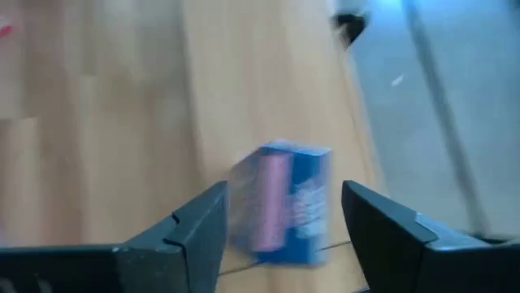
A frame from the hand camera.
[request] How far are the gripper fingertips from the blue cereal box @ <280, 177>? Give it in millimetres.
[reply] 48
